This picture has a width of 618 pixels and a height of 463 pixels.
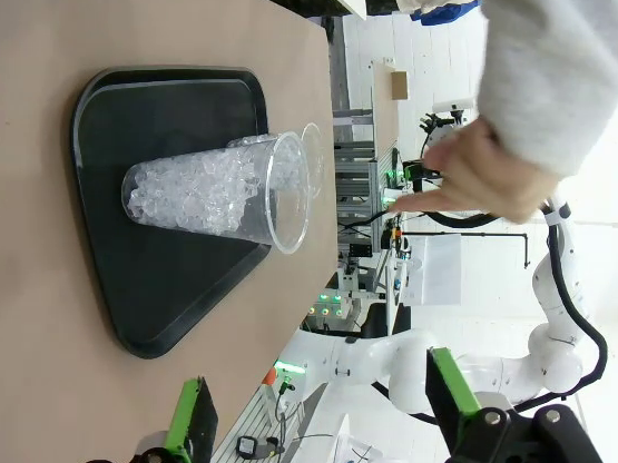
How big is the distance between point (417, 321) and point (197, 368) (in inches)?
179.35

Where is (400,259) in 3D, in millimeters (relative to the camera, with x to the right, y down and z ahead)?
(663, 203, 2861)

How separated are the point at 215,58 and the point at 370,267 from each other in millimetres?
3868

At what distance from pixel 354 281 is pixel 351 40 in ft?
8.83

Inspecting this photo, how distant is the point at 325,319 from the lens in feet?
11.91

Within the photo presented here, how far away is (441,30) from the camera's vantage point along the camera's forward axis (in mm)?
3680

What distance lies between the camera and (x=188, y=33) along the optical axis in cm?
39.0

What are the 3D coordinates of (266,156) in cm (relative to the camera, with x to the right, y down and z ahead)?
(-2.9, -5.1, 26.7)

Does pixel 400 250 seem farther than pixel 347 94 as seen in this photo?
No

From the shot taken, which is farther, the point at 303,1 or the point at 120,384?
the point at 303,1

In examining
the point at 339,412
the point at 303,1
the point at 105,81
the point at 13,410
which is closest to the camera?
the point at 13,410

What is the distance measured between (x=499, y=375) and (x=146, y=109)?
2.710 ft

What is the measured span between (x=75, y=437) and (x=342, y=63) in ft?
14.56

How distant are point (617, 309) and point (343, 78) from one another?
13.472 feet

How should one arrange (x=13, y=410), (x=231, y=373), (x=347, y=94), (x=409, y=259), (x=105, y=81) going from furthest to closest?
1. (x=347, y=94)
2. (x=409, y=259)
3. (x=231, y=373)
4. (x=105, y=81)
5. (x=13, y=410)

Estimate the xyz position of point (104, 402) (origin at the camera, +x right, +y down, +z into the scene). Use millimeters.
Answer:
(-183, 148, 301)

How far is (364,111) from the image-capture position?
9.120 feet

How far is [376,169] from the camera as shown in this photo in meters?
2.47

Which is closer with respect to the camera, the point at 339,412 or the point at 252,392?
the point at 252,392

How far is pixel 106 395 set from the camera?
1.002 feet

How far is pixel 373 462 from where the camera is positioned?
119.1cm

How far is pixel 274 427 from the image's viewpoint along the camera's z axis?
3.226 ft

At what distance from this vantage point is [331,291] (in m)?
2.96
